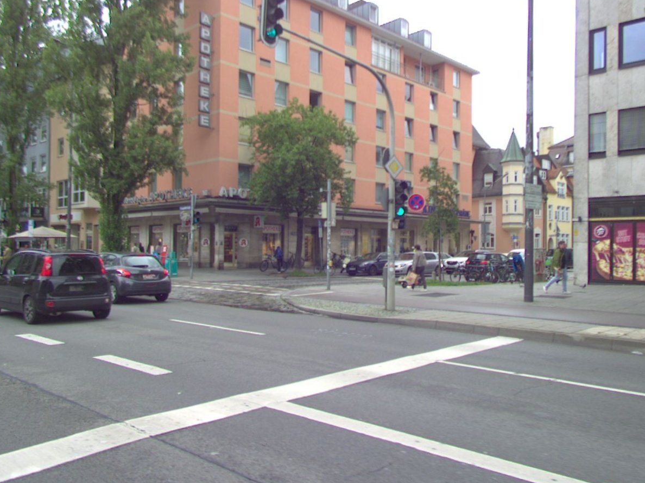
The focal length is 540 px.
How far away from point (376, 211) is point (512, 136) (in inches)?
979

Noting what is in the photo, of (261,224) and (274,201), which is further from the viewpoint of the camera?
(261,224)

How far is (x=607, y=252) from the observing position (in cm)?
2100

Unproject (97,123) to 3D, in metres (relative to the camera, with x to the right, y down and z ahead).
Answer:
(-12.03, -6.14, 29.34)

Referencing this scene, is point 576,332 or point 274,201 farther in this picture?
point 274,201

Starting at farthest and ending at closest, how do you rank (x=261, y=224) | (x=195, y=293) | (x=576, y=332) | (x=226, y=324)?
(x=261, y=224) > (x=195, y=293) > (x=226, y=324) > (x=576, y=332)

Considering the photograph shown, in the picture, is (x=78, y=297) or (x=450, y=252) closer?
(x=78, y=297)

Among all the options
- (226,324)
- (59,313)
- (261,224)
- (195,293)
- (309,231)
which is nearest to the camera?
(59,313)

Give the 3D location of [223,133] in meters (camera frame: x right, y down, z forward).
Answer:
(-6.01, -6.41, 33.25)

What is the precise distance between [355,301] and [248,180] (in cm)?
2093

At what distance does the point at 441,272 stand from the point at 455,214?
2671 millimetres

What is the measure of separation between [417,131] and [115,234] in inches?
1064

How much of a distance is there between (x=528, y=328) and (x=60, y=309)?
866 cm

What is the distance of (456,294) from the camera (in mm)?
18591

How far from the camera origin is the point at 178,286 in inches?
613

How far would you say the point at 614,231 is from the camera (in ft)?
68.3

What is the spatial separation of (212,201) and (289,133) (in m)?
6.33

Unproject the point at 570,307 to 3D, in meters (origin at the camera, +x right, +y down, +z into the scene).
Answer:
(6.43, 1.65, 13.91)

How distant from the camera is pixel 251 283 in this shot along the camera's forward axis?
24340 millimetres

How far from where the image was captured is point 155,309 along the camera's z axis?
14598 mm

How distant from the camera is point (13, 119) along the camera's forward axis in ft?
133

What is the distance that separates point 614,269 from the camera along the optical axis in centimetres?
2079

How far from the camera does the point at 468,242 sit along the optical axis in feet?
172
